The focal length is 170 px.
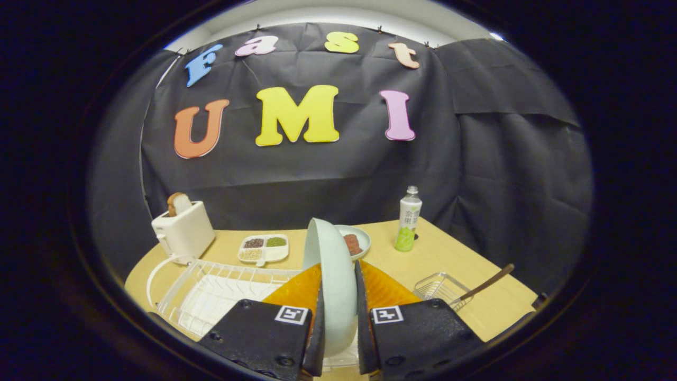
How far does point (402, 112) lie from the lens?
710 millimetres

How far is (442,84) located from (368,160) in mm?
817

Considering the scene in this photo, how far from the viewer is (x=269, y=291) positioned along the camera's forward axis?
0.287 metres

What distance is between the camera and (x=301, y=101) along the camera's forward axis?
0.603m

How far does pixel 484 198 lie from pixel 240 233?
3.935 feet

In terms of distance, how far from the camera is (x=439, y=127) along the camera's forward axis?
0.759 m

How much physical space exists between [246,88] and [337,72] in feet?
1.399

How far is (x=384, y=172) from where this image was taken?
2.469 feet

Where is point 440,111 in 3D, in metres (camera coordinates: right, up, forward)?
(0.556, 0.540, 0.739)

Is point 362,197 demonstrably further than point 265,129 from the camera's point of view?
Yes

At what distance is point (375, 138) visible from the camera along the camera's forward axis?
709 mm

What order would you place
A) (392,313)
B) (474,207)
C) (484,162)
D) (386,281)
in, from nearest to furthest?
(392,313), (386,281), (484,162), (474,207)

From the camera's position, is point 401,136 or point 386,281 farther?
point 401,136

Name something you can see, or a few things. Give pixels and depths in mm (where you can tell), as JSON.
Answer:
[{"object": "dish rack", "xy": [211, 296]}, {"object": "wooden table", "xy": [465, 248], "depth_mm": 436}, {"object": "small dish", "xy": [360, 241], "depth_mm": 546}]

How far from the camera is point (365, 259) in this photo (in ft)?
1.476

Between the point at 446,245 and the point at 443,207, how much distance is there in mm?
474

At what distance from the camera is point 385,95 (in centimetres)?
67.3

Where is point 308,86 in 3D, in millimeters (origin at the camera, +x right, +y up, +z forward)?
(-155, 544, 590)
